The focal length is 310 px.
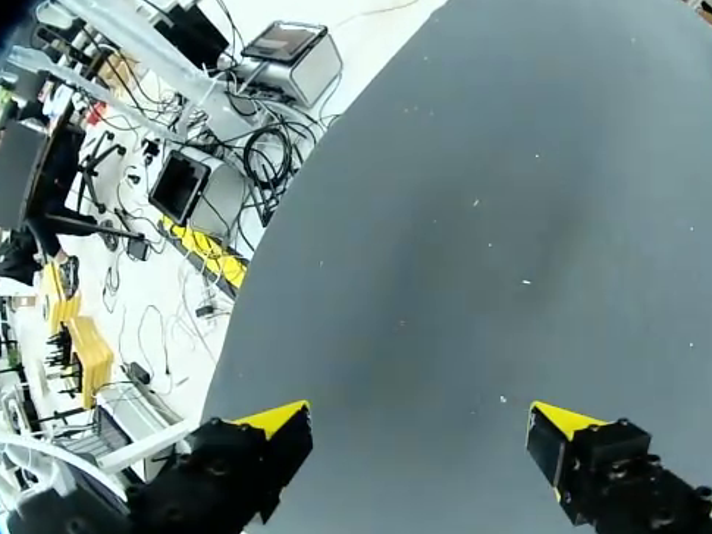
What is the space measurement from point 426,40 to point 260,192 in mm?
866

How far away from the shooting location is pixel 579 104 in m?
0.214

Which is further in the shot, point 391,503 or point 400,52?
point 400,52

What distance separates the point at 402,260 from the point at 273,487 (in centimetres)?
19.4

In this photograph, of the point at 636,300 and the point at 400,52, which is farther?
the point at 400,52

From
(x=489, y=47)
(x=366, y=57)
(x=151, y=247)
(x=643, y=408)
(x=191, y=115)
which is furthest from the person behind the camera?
(x=151, y=247)

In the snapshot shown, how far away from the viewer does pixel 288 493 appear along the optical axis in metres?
0.253

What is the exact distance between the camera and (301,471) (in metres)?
0.251

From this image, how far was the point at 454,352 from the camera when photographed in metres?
0.226

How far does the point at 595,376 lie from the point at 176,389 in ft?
5.186

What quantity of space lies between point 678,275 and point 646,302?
0.056 m

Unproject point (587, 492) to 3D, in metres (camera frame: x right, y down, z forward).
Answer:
(0.052, 0.054, 0.042)

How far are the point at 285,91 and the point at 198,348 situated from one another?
107.3 centimetres

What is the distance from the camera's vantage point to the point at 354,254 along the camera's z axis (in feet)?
0.831

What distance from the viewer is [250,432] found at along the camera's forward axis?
0.078 meters

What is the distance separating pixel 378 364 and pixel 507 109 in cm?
25.4

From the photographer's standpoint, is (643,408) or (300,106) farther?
(300,106)

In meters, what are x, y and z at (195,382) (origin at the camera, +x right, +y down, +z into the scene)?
(-0.751, 0.493, 1.201)

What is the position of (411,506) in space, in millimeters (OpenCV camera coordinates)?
(41, 223, 221)

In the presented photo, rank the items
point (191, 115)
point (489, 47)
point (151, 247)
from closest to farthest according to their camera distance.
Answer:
point (489, 47) < point (191, 115) < point (151, 247)

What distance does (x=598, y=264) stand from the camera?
7.88 inches

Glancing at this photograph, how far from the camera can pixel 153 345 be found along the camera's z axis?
1.288 meters

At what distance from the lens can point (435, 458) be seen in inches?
8.70
